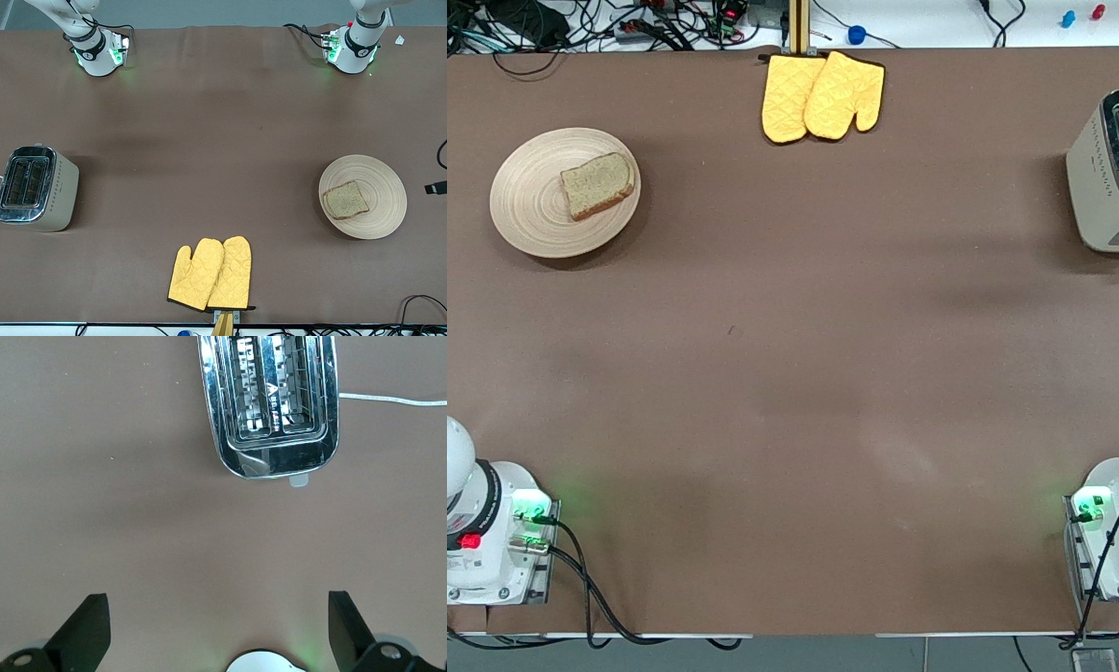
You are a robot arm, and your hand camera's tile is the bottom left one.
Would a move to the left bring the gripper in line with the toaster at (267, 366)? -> No
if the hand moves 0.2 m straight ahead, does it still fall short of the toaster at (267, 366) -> Yes
